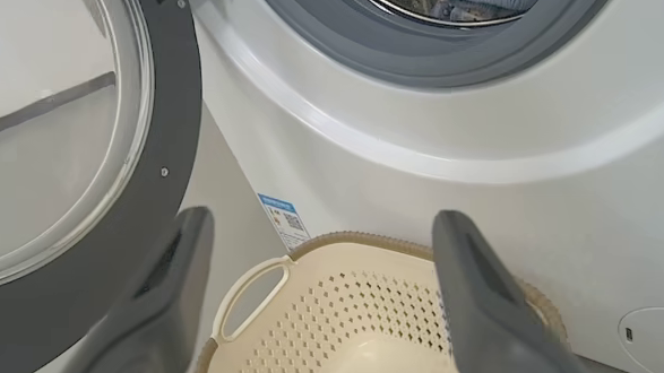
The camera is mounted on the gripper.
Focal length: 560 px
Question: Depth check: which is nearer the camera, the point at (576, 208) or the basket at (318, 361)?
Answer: the point at (576, 208)

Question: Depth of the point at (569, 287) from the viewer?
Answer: 0.442 meters

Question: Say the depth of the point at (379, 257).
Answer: 0.535 meters

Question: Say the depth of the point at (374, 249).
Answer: 0.532 meters

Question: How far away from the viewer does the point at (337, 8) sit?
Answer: 0.442 meters

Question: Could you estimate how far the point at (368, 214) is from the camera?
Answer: 0.542 meters

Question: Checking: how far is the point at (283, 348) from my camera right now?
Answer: 0.580 meters

